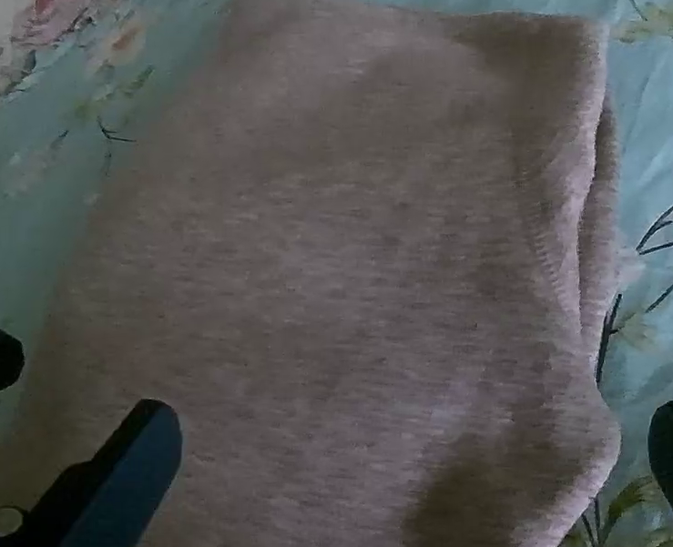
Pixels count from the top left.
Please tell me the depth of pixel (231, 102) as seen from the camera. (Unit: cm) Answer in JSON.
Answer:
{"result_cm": 24.5}
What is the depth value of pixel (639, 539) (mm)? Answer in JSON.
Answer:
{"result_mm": 142}
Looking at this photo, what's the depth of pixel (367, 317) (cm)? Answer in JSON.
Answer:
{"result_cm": 16.6}
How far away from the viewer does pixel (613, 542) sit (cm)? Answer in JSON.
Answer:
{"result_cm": 14.5}
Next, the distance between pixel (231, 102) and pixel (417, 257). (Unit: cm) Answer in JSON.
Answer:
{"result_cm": 12.9}
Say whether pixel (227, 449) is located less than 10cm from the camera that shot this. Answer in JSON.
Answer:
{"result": false}
